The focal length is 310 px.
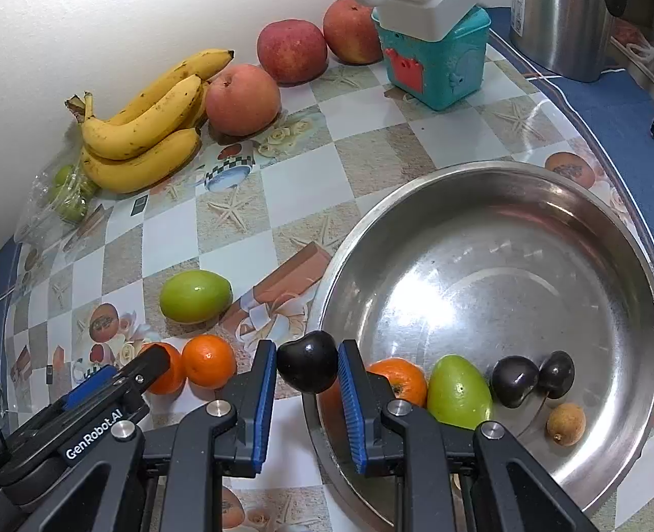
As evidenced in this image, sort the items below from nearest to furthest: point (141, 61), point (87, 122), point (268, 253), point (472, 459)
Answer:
point (472, 459) < point (268, 253) < point (87, 122) < point (141, 61)

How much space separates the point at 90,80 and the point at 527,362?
1.762ft

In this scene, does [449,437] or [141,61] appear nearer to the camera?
[449,437]

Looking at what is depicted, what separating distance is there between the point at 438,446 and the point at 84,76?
1.638ft

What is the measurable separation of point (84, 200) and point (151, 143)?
153 millimetres

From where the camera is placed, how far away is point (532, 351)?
0.521 feet

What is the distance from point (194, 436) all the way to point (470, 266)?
181 millimetres

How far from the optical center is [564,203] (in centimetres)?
16.0

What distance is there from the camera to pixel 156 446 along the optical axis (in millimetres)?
62

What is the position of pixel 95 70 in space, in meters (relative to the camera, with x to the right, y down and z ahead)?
(-0.297, -0.261, 0.266)

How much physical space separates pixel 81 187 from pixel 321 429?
38.9 cm

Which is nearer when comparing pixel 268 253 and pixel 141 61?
pixel 268 253

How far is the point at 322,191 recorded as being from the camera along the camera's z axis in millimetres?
233

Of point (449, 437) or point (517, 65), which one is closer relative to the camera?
point (449, 437)

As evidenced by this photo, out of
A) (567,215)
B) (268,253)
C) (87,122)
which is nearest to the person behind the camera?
(567,215)

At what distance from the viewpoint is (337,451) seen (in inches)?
5.58

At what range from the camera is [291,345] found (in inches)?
4.80

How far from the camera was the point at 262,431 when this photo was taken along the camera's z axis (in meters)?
0.072

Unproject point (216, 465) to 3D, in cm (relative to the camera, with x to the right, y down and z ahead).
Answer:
(-2.5, 4.7, 5.9)

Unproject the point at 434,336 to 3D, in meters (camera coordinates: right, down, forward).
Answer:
(0.066, 0.042, 0.179)

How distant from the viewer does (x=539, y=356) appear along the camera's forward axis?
15.6 cm

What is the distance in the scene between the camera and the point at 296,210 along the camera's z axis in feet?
0.767

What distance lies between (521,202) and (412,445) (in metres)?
0.178
